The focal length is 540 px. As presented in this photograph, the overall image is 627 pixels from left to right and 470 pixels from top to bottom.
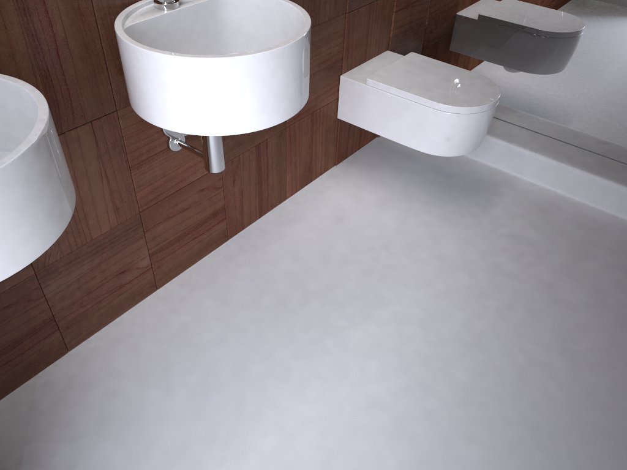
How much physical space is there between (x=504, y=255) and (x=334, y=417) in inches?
35.2

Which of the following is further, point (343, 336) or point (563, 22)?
point (563, 22)

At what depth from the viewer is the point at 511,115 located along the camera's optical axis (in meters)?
2.35

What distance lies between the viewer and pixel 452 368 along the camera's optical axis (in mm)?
1549

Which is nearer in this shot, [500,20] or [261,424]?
[261,424]

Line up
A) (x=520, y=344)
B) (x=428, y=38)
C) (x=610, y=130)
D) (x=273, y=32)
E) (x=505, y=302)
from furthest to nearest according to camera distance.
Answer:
(x=428, y=38)
(x=610, y=130)
(x=505, y=302)
(x=520, y=344)
(x=273, y=32)

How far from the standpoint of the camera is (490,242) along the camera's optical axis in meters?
1.97

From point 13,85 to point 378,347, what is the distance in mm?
1134

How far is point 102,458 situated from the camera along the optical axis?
51.8 inches

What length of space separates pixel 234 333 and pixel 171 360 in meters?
0.20

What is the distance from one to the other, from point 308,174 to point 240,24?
87 centimetres

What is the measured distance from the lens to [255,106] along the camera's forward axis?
1103 mm

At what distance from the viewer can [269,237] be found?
1.95 meters

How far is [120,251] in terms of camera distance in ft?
5.03

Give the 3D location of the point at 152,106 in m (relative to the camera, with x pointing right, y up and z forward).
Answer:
(-0.33, 0.26, 1.11)

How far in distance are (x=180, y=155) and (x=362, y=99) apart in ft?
2.55

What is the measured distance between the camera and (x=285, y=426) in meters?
1.40

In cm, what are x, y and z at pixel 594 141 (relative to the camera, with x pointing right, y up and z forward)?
(113, 38, 218)

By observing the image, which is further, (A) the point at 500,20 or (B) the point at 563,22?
(A) the point at 500,20

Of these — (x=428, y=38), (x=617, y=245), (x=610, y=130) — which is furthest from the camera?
(x=428, y=38)

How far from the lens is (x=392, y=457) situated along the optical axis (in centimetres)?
134

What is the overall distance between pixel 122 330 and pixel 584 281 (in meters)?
1.50

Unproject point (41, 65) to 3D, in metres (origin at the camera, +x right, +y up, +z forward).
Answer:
(-0.56, 0.35, 1.13)
